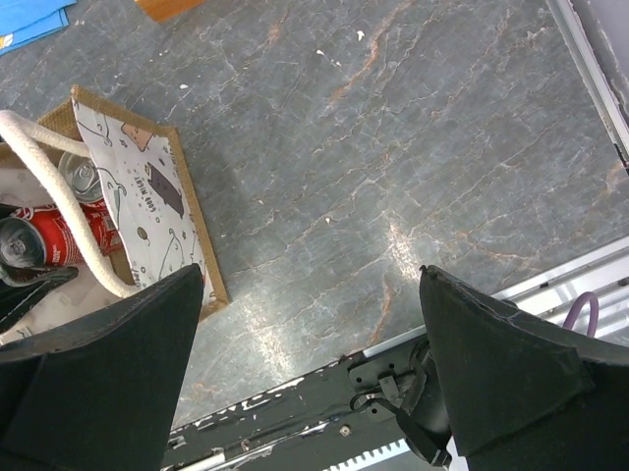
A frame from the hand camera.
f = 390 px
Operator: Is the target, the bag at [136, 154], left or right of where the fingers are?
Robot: Left.
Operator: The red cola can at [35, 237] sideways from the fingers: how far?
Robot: 22.8 centimeters left or so.
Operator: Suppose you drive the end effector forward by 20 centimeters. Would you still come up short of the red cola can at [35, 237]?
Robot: no
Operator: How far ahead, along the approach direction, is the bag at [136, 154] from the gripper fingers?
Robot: 20.1 centimeters.
